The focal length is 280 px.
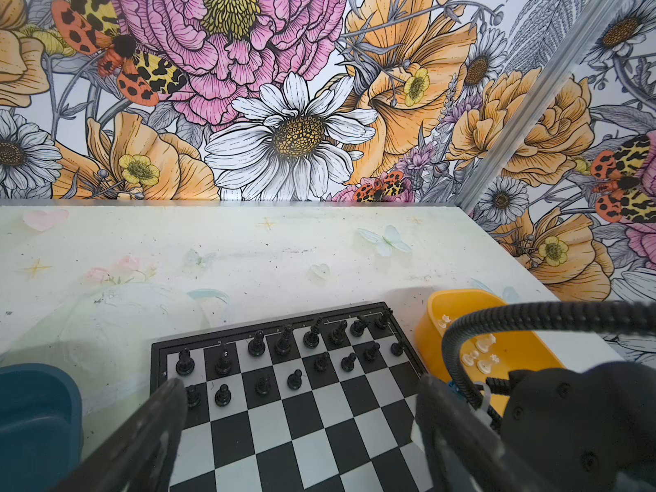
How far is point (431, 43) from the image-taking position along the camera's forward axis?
0.516 metres

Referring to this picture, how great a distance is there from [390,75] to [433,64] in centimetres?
9.4

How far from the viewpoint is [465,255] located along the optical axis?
65.6cm

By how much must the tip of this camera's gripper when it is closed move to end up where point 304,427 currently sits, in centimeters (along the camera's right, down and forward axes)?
(-1.5, 12.2, 18.7)

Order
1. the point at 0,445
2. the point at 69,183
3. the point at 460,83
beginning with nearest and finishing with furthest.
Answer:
the point at 0,445, the point at 69,183, the point at 460,83

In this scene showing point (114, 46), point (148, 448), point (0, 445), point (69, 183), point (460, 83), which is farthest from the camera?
point (460, 83)

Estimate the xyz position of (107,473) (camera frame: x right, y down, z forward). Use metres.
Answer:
(-0.049, 0.047, 0.058)

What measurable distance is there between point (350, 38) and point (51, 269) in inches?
21.29

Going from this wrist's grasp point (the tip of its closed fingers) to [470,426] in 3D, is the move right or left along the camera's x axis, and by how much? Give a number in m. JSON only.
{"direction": "right", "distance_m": 0.047}

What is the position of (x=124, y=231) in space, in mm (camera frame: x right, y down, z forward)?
(-317, -21, 401)

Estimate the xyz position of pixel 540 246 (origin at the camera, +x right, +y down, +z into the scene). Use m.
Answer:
(0.518, -0.001, 0.733)

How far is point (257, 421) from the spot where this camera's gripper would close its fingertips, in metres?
0.217

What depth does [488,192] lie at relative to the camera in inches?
32.84

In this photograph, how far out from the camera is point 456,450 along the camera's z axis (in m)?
0.083

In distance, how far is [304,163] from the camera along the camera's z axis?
22.54 inches

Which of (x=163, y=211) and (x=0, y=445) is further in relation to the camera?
(x=163, y=211)

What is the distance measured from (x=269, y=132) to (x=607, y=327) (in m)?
0.501

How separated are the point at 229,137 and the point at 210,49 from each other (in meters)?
0.127

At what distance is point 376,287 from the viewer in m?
0.490

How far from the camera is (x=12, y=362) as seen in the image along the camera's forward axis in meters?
0.249

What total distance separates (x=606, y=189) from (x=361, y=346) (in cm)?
62.8

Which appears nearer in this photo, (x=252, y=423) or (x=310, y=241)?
(x=252, y=423)

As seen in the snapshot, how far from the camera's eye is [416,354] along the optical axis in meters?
0.389

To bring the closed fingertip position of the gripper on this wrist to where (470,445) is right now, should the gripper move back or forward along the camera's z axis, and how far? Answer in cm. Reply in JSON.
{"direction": "back", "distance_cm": 1.9}

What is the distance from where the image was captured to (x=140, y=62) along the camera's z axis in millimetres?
357

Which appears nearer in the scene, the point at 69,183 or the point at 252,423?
the point at 252,423

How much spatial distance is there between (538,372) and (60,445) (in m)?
0.356
